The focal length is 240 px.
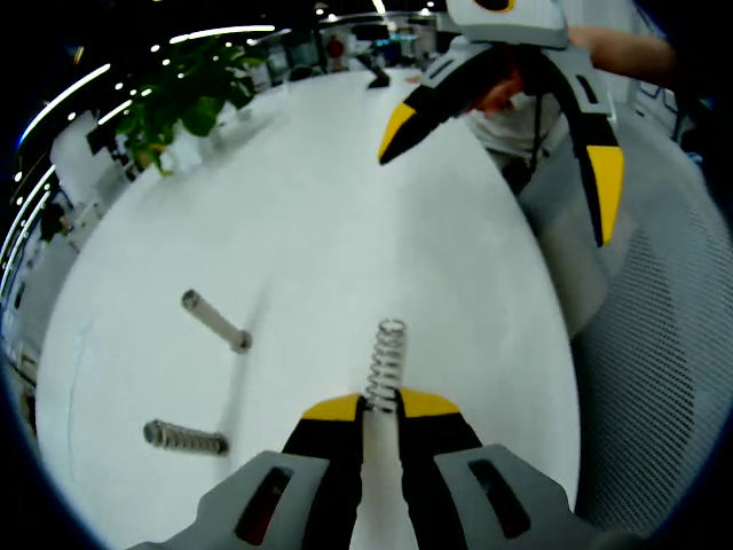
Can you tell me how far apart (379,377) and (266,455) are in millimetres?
79

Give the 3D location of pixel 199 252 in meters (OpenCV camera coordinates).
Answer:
(-0.181, -0.029, 0.205)

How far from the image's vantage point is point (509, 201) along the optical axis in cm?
20.6

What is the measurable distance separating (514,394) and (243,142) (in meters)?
0.587

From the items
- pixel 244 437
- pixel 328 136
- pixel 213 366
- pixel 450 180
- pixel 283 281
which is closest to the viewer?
pixel 244 437

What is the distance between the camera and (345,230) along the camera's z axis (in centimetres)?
19.6

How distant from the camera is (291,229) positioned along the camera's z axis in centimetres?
20.5

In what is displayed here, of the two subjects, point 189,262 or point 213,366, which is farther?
point 189,262

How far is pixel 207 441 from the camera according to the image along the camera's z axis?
0.090 m

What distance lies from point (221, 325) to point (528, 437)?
185 mm

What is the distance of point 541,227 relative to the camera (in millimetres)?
181

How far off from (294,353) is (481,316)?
0.117 m

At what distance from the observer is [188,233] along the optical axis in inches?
9.07

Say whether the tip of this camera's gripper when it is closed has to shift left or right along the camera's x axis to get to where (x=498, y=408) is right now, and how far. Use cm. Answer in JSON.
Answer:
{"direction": "right", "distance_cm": 6.4}

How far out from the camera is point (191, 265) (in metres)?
0.195

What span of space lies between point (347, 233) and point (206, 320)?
0.412 ft

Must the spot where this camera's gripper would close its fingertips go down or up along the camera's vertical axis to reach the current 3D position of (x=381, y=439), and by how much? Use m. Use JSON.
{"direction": "down", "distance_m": 0.023}

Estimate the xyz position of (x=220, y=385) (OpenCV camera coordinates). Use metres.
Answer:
(-0.101, 0.069, 0.126)

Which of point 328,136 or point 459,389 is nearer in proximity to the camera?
point 459,389

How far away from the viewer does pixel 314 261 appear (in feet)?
0.590

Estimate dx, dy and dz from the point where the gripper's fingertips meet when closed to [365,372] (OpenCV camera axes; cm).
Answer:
(-0.8, -0.7, 1.3)

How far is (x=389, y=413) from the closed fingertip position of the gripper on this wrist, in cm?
1.3

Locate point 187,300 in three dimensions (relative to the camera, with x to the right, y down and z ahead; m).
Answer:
(-0.095, 0.010, 0.097)

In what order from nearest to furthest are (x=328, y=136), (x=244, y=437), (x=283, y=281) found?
(x=244, y=437), (x=283, y=281), (x=328, y=136)

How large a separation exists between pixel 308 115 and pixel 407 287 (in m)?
0.510

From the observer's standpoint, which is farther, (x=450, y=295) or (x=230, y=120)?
(x=230, y=120)

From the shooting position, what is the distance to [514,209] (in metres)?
0.199
